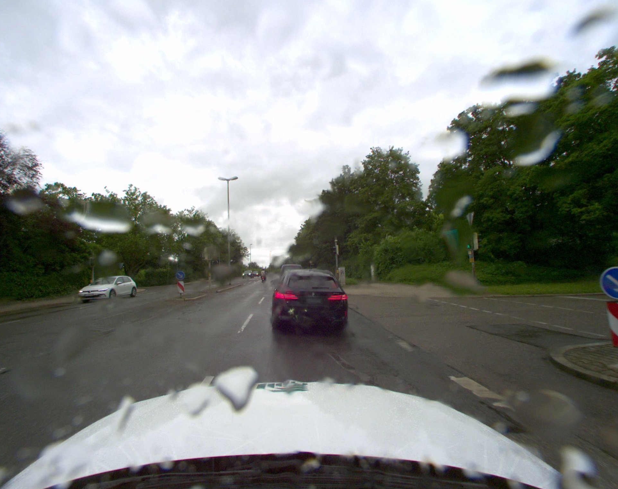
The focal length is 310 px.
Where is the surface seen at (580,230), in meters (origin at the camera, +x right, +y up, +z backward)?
(21.26, 0.94, -27.07)

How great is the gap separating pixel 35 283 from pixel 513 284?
1076 inches

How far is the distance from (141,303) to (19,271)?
8118mm

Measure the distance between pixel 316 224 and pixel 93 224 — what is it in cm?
3227

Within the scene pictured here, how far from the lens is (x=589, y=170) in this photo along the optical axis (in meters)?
20.9

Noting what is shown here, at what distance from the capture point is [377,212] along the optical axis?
34147 mm

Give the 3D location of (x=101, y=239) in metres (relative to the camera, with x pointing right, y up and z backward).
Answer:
(-30.21, 0.74, -42.37)

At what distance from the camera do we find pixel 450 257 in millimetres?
24171

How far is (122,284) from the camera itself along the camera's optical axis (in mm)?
18158

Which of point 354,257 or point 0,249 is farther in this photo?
point 354,257

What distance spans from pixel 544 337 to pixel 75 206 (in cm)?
5712

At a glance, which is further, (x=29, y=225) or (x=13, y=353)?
(x=29, y=225)

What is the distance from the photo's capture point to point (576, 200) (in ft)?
74.8

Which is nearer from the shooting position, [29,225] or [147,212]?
[29,225]

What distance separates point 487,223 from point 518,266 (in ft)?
11.1

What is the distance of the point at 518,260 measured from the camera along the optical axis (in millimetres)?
22032

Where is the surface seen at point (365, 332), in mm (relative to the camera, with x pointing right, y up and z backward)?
(1183, -1876, -6766)

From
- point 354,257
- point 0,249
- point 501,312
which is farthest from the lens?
point 354,257

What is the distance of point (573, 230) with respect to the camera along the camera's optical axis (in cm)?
2678

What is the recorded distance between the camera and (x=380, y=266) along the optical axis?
26589mm

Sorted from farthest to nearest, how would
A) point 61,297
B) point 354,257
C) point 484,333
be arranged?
point 354,257
point 61,297
point 484,333

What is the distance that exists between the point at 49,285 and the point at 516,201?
30.7 metres

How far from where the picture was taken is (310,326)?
6.68 meters
